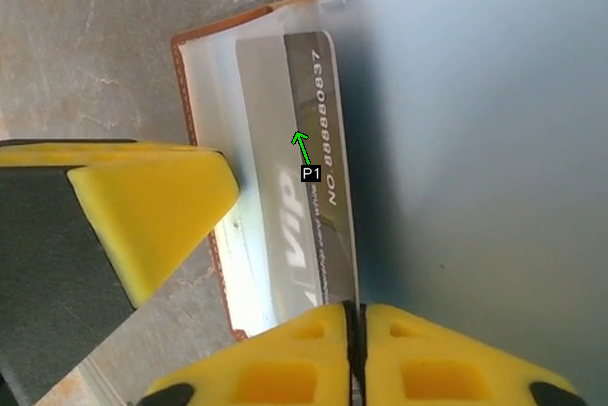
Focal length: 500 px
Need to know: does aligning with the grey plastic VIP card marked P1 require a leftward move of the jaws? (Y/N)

Y

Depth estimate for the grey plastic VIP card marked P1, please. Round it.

roughly 4 inches

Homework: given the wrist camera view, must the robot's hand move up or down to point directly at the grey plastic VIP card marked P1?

up

